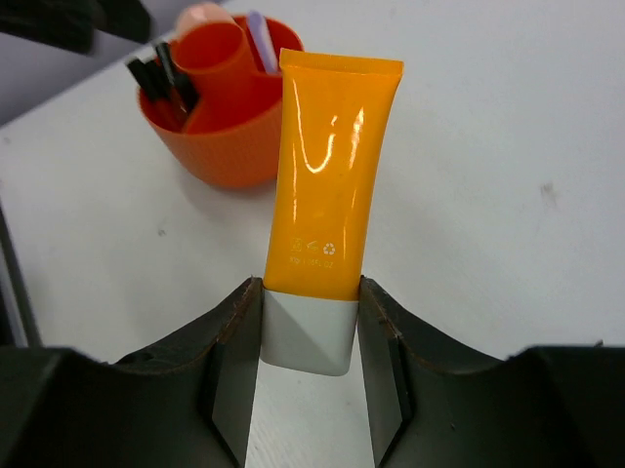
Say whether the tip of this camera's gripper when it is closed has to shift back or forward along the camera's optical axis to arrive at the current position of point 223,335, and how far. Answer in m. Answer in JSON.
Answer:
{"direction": "back", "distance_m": 0.062}

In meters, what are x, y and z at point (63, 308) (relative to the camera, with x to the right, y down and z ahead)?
(-0.225, 0.070, 0.350)

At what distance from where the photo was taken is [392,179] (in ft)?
1.18

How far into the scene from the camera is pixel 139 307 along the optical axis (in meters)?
0.34

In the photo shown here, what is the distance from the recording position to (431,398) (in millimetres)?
54

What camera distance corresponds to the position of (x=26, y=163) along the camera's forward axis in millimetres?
448

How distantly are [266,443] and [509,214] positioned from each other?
10.47 inches

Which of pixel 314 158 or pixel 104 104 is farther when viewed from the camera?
pixel 104 104

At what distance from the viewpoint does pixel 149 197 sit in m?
0.39

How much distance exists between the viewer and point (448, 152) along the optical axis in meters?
0.36

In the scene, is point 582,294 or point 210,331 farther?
point 582,294

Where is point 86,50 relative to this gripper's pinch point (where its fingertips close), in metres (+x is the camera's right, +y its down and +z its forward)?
(-0.107, -0.108, 0.033)

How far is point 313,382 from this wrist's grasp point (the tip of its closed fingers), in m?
0.17

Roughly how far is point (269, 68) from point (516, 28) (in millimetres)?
289

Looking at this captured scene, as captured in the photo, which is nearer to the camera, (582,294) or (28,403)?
(28,403)

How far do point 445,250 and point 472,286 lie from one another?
0.118ft

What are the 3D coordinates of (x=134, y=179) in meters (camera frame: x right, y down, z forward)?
(-0.187, -0.056, 0.409)

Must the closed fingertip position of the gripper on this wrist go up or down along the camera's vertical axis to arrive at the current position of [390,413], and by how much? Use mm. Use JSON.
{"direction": "down", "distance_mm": 17}

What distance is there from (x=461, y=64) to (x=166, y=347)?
1.434 ft

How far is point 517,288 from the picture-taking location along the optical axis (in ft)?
0.97

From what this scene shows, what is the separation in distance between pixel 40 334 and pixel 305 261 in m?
0.33

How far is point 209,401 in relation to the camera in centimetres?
6.9

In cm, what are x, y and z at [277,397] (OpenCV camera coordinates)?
(-2.3, 12.3, 28.7)

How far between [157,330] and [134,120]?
263mm

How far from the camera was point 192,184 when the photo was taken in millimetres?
393

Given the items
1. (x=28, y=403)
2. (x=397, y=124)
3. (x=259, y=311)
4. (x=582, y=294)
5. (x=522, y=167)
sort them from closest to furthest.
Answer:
(x=28, y=403) < (x=259, y=311) < (x=582, y=294) < (x=522, y=167) < (x=397, y=124)

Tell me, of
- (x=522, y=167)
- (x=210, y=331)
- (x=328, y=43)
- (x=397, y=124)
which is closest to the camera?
(x=210, y=331)
